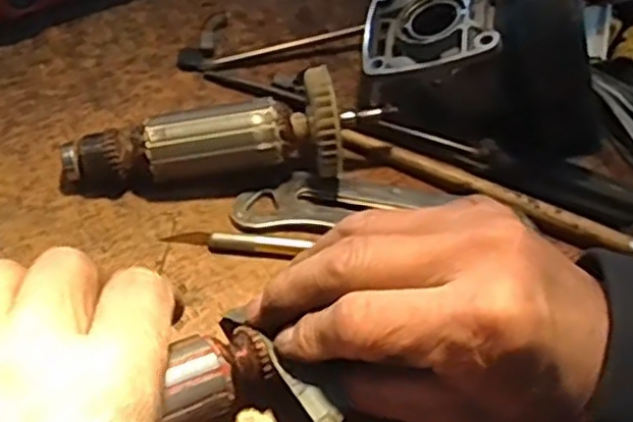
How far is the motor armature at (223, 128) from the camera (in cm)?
33.9
